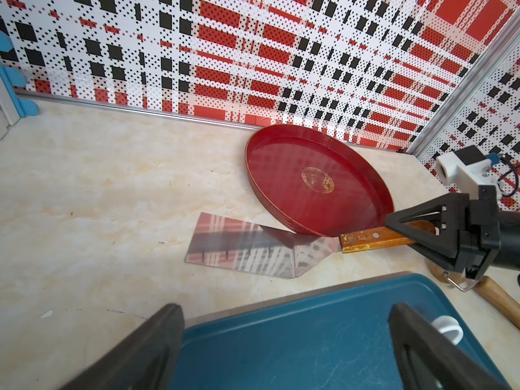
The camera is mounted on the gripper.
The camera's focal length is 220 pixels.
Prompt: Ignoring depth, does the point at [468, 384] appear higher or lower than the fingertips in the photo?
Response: Lower.

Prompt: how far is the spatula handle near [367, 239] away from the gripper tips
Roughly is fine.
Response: Roughly 22 centimetres.

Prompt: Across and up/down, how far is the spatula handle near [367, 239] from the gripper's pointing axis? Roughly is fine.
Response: 11 centimetres to the right / 9 centimetres down.

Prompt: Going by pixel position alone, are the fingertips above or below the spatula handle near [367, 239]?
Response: Below.

